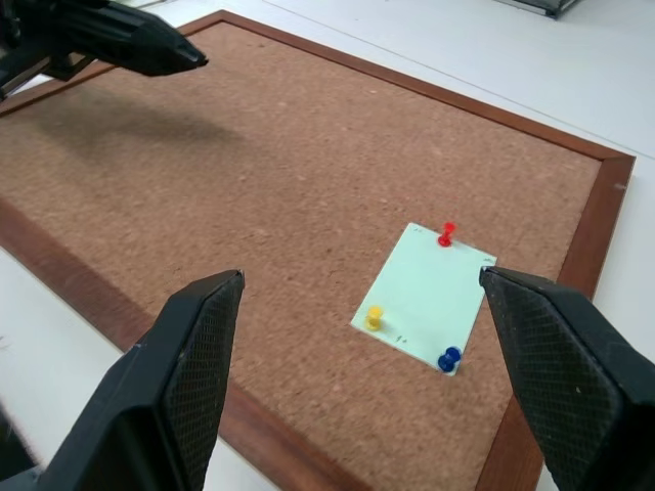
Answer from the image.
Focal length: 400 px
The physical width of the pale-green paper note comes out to 51 millimetres.
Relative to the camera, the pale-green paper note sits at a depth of 200 millimetres.
